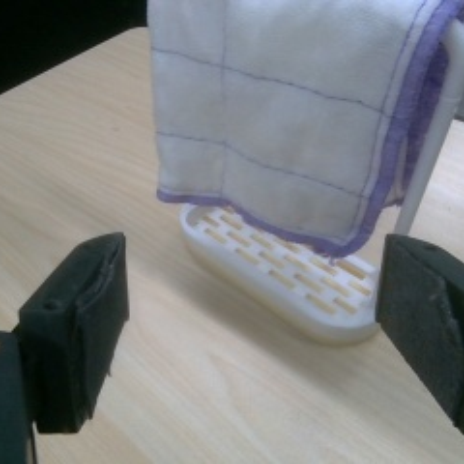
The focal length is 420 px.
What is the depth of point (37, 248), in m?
0.349
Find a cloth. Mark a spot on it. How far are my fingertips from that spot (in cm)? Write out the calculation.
Where the fingertips would meet: pixel (247, 256), depth ≈ 11.2 cm
Cloth: pixel (298, 82), depth ≈ 17.9 cm
Forward = object depth - fingertip depth = 17.9 - 11.2 = 6.7 cm
Right of the fingertips ≈ 2.7 cm
Down from the fingertips ≈ -7.0 cm
Distance = √(forward² + right² + down²) = √(6.7² + 2.7² + (-7.0)²) = 10.1 cm
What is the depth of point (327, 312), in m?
0.271
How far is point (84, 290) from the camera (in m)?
0.076
